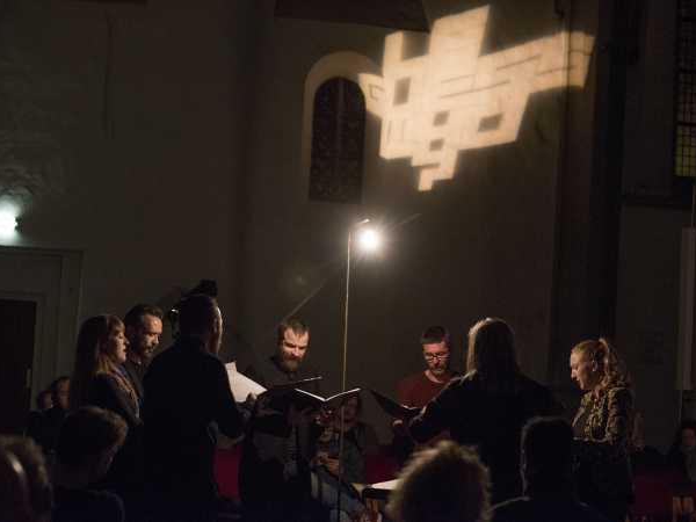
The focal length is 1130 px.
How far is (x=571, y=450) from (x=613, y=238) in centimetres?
971

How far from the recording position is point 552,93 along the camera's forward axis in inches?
497

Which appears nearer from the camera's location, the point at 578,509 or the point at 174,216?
the point at 578,509

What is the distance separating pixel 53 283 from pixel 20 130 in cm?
173

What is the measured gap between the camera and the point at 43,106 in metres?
12.4

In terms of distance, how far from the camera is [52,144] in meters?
12.4

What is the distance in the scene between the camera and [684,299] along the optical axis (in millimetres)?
9747

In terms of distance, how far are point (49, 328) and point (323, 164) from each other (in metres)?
3.60

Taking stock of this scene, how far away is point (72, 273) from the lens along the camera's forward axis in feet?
41.1

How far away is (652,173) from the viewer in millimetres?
16678

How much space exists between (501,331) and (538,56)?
7.92m

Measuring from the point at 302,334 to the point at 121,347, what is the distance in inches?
133

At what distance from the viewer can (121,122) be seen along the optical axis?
12526 mm

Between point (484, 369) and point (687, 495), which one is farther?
point (687, 495)

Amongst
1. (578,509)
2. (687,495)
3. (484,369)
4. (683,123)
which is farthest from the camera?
(683,123)

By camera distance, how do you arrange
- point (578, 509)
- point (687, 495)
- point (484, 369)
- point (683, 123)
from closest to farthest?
1. point (578, 509)
2. point (484, 369)
3. point (687, 495)
4. point (683, 123)

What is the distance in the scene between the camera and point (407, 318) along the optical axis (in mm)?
12644

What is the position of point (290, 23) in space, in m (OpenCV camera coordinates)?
(-0.65, -2.68, 12.73)

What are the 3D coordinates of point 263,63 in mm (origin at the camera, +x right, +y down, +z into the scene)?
(-954, -2242, 12792)

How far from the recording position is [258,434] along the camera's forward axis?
19.4 ft

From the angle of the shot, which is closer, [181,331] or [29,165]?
[181,331]

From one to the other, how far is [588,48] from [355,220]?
10.6ft

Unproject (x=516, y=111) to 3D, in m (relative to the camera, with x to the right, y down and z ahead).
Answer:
(1.89, -1.67, 12.66)
